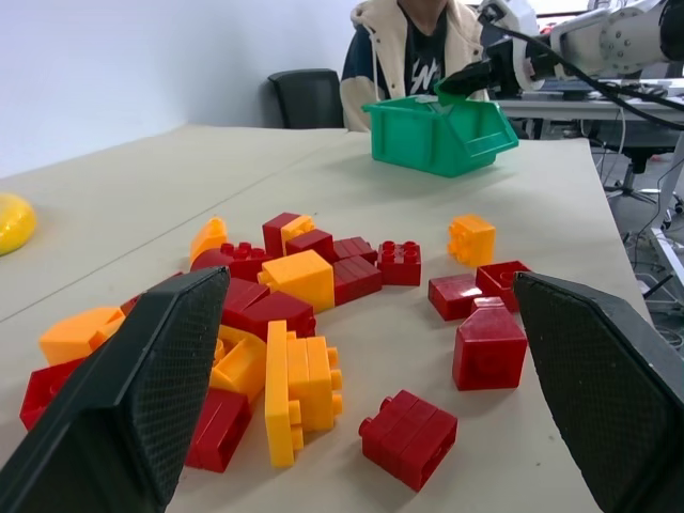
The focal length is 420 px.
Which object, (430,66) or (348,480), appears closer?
(348,480)

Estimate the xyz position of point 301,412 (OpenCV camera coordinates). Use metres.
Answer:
(-0.018, 0.069, 0.189)

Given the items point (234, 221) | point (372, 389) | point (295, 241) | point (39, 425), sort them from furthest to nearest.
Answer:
point (234, 221)
point (295, 241)
point (372, 389)
point (39, 425)

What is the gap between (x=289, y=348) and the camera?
201 millimetres

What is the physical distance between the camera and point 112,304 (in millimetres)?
310

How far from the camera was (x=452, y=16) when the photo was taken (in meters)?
0.99

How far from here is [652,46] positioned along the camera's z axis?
370 mm

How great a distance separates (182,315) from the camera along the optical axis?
7.4cm

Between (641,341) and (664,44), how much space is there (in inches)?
16.69

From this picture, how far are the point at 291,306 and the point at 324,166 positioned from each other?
40.3cm

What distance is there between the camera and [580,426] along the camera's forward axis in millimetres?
74

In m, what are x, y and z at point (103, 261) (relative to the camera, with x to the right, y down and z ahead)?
(-0.210, 0.004, 0.370)

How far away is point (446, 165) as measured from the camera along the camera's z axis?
0.53 m

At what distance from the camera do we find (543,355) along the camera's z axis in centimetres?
8.8

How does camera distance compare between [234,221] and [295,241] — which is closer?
[295,241]

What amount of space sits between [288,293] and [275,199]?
0.25 m

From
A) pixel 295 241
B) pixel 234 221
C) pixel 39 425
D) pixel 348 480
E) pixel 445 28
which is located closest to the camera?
pixel 39 425

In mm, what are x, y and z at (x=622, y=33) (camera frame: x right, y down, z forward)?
(257, -205, 383)

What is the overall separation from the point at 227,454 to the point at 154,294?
13.3cm

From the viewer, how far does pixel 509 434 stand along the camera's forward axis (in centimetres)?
19.0

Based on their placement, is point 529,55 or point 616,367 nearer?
point 616,367

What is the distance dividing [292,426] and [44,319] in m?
0.22

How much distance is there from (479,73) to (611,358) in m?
0.51
